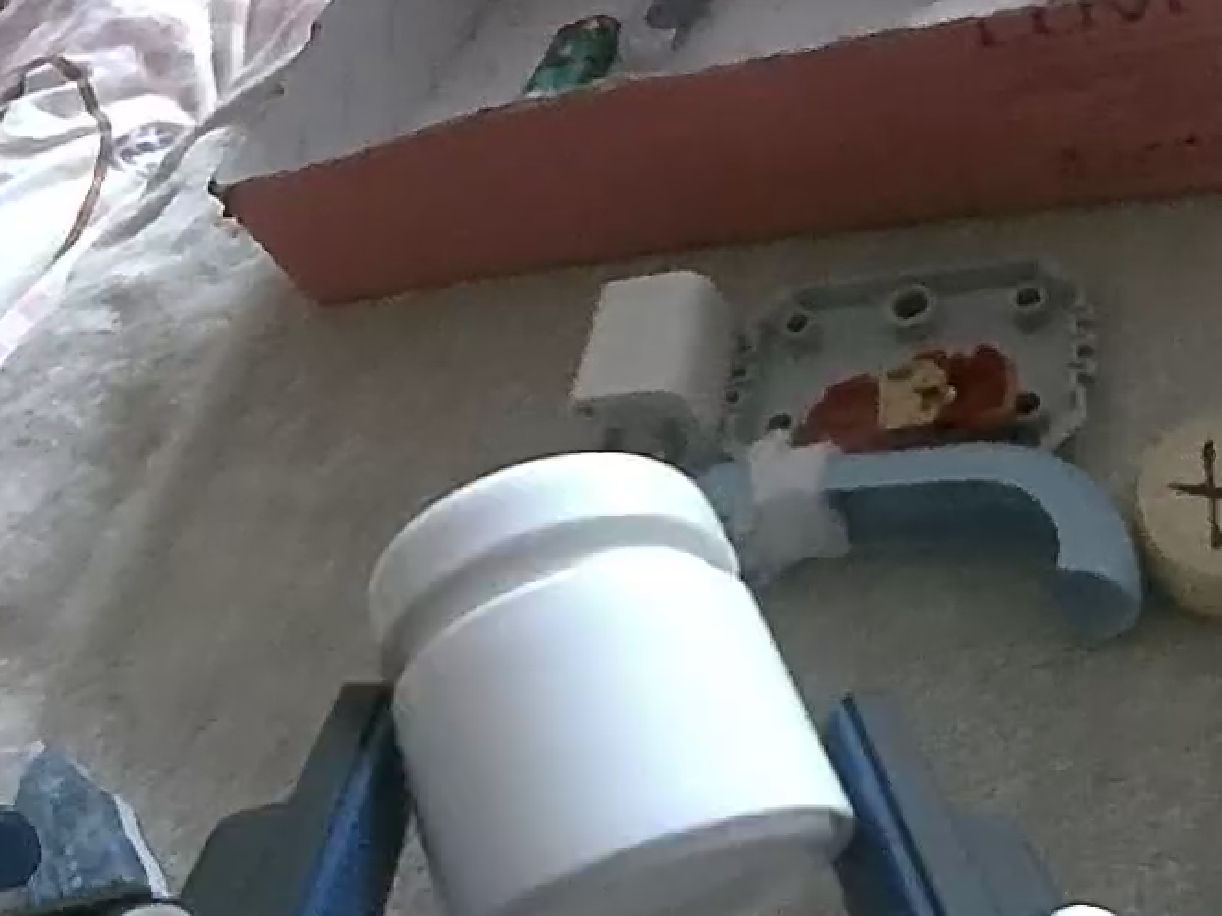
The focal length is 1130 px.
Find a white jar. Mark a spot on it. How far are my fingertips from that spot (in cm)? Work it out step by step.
Where the fingertips would meet: pixel (612, 740), depth ≈ 12.9 cm
White jar: pixel (616, 767), depth ≈ 9.2 cm
Forward = object depth − fingertip depth = 9.2 − 12.9 = -3.7 cm
Right of the fingertips ≈ 0.0 cm
Down from the fingertips ≈ -0.8 cm
Total distance = √(forward² + right² + down²) = √((-3.7)² + 0.0² + (-0.8)²) = 3.8 cm
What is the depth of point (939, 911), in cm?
7.8
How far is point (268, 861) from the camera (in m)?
0.086
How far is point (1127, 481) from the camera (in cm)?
16.9
